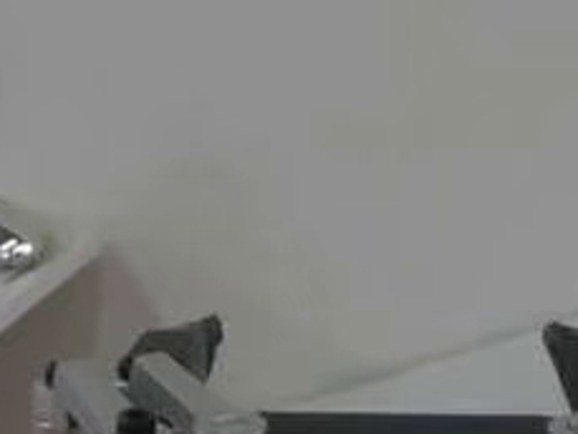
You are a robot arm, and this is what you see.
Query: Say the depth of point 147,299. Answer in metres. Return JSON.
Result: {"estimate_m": 0.800}
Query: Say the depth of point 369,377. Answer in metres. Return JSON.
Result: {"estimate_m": 0.772}
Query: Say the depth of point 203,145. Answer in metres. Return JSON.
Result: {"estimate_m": 0.752}
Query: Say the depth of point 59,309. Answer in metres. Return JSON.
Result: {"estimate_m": 0.822}
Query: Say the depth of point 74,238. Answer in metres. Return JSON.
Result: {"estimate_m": 0.797}
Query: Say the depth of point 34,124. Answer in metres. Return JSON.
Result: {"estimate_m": 0.779}
